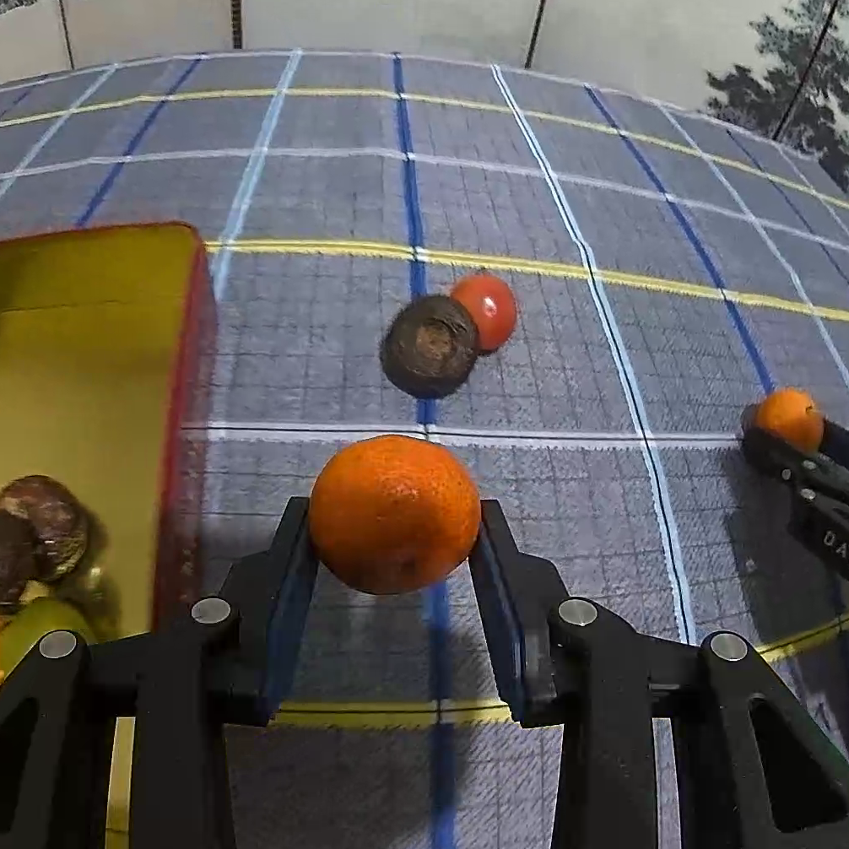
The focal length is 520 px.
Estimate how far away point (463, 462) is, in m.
0.204
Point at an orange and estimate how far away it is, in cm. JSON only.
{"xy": [396, 512], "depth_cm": 9.6}
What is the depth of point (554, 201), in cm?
32.3
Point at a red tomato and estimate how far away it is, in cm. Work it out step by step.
Location: (484, 295)
Opposite edges: (470, 275), (507, 338)
Size in the image = √((507 - 470)² + (338 - 275)²) = 73 px
Actual size ≈ 3.3 cm
Depth = focal length × actual size / size in the image = 520 × 3.3 / 73 = 23.5 cm
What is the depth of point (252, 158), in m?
0.323
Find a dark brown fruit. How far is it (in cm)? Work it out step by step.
Location: (429, 352)
Opposite edges: (406, 391), (455, 301)
Size in the image = √((455 - 406)² + (391 - 301)²) = 102 px
Actual size ≈ 4.2 cm
Depth = focal length × actual size / size in the image = 520 × 4.2 / 102 = 21.4 cm
